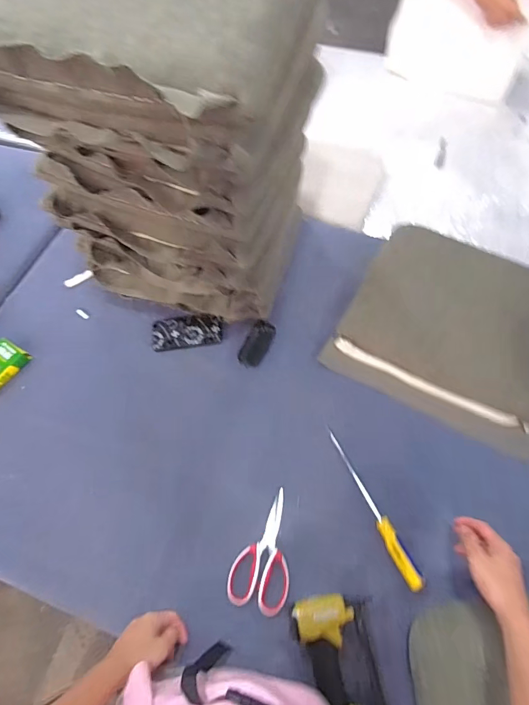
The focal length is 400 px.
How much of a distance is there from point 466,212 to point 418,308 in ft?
2.182

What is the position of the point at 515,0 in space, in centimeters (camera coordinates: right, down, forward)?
(89.2, -124.9, 133.3)

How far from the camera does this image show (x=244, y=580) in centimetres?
74.0

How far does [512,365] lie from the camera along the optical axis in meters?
0.831

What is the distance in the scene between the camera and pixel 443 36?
150.3cm

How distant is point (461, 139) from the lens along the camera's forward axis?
142.5 centimetres

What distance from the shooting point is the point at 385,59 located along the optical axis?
64.58 inches

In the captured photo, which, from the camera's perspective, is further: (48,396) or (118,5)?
(48,396)

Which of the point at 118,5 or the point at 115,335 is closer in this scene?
the point at 118,5

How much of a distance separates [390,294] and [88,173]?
24.49 inches

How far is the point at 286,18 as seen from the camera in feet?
1.598

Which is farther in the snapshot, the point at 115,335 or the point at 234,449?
the point at 115,335

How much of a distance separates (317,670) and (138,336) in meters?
0.714

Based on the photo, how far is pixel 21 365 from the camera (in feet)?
3.031

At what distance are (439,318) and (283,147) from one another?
17.97 inches

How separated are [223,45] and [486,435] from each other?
2.681ft

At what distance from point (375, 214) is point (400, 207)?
0.088 meters

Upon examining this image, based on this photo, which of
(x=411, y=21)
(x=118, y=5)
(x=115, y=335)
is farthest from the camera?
(x=411, y=21)

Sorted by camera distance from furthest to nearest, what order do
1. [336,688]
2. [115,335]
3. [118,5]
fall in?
[115,335] > [336,688] > [118,5]

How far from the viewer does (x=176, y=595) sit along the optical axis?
2.480ft

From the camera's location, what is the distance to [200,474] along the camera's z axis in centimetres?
83.5

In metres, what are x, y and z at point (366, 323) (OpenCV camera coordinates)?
(0.227, -0.067, 0.888)

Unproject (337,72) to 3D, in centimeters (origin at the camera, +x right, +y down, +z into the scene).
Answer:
(31.6, -119.7, 164.2)
